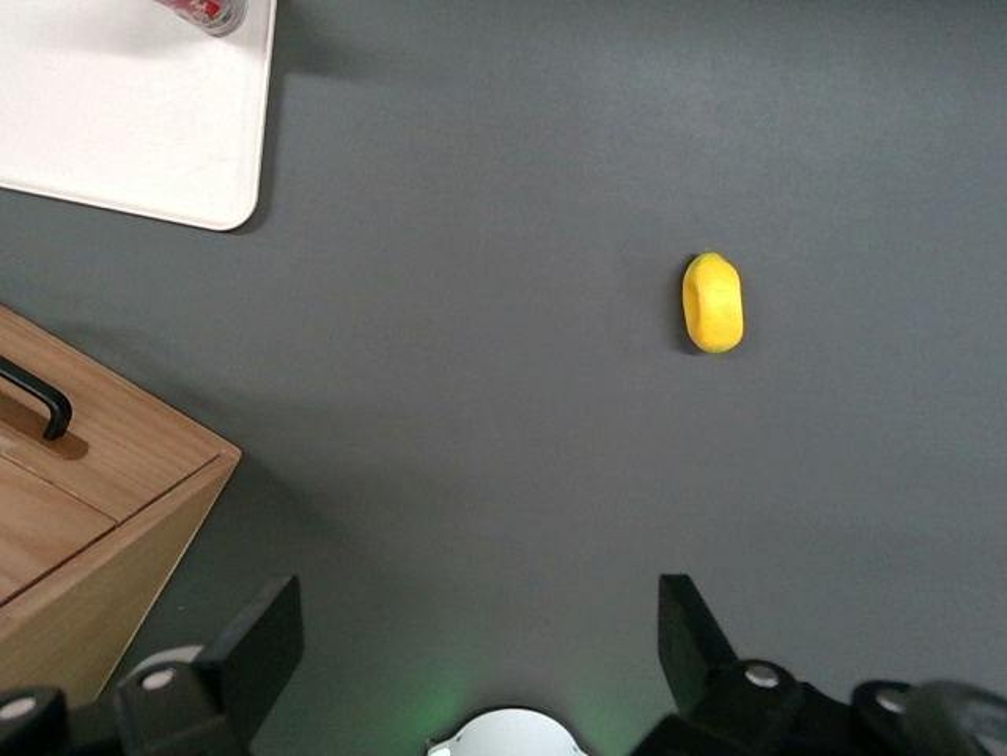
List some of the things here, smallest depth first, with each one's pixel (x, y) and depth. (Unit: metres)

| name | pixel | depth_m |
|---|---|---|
| wooden drawer cabinet | [96, 518] | 0.410 |
| yellow toy | [711, 287] | 0.495 |
| white tray | [126, 106] | 0.497 |

